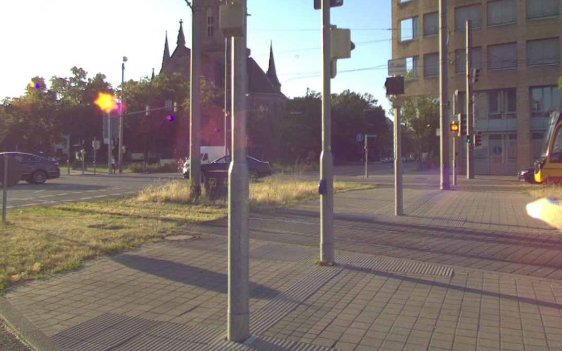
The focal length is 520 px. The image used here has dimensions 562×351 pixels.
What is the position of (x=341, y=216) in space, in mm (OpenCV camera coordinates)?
(1252, 819, 10997)

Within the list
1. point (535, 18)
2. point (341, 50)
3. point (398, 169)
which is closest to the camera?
point (341, 50)

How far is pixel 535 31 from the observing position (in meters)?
39.7

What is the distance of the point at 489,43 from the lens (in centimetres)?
4170

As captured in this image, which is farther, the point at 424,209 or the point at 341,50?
the point at 424,209

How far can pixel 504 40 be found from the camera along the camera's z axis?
41085mm

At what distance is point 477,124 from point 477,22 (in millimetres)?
9514

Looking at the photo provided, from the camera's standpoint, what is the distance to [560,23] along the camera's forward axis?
38820 millimetres

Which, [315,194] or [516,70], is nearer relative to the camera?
[315,194]

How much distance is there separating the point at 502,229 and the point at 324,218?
336 cm

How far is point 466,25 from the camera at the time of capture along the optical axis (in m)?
43.0

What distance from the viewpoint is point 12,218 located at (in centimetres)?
1025

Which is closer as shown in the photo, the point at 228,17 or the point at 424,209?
the point at 228,17

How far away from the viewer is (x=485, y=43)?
41.9m

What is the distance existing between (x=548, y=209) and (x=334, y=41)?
761 cm

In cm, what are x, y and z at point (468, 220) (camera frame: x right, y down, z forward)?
(362, 83, 1025)

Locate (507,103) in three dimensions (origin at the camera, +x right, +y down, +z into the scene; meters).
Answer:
(20.23, -6.30, 46.69)

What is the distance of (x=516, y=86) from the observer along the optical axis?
4089cm

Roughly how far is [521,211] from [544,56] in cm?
3318

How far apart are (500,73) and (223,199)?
114 feet

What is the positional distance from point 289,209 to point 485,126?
1376 inches

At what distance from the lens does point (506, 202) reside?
13401 mm

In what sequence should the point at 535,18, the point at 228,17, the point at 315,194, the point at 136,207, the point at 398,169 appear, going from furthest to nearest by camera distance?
the point at 398,169 > the point at 535,18 > the point at 315,194 > the point at 136,207 > the point at 228,17
